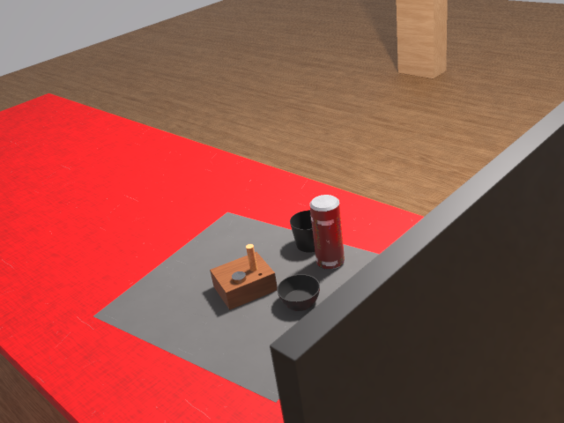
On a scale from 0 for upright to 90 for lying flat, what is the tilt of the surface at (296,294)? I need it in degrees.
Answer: 89
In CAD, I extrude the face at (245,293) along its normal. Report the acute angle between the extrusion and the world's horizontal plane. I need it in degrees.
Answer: 0
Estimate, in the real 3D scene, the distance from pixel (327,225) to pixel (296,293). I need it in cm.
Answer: 13
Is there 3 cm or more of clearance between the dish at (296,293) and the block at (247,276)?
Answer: Nope.
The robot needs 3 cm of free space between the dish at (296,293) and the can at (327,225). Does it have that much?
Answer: Yep.
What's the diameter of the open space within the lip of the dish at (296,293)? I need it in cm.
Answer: 7
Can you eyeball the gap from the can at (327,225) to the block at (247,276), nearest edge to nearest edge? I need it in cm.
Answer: 9
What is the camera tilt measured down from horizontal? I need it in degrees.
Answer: 31
